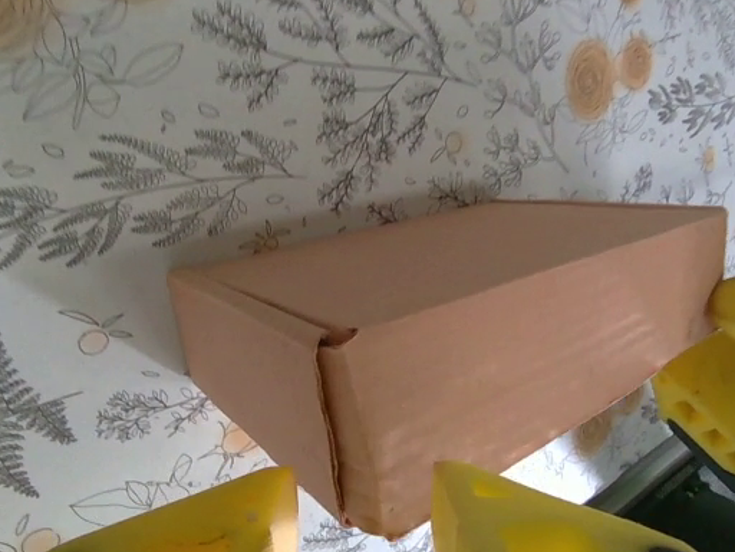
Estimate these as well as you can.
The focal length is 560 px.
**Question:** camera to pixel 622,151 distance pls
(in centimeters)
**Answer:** Close to 31.2 centimetres.

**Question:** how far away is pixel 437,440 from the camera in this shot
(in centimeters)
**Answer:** I'd say 11.1 centimetres.

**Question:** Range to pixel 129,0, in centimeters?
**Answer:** 16.2 centimetres or so.

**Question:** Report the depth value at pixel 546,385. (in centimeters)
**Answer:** Close to 13.1 centimetres.

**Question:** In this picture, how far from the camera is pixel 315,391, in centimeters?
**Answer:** I'd estimate 10.2 centimetres.

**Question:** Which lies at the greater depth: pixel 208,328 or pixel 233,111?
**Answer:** That would be pixel 233,111.

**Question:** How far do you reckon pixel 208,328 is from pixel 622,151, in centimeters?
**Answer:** Roughly 25.7 centimetres in a straight line.

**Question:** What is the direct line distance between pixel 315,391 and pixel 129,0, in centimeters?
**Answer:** That's roughly 13.2 centimetres.

